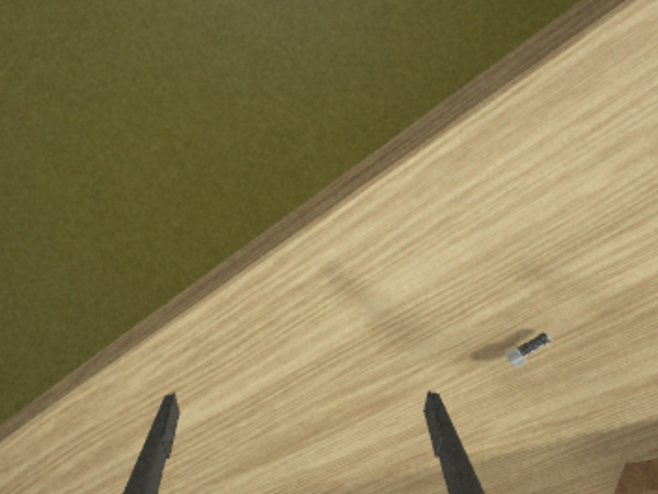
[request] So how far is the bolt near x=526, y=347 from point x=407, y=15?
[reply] approximately 618 mm
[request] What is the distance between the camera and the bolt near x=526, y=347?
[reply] approximately 331 mm
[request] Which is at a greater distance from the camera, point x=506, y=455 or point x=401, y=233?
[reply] point x=506, y=455
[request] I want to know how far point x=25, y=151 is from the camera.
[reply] approximately 856 mm
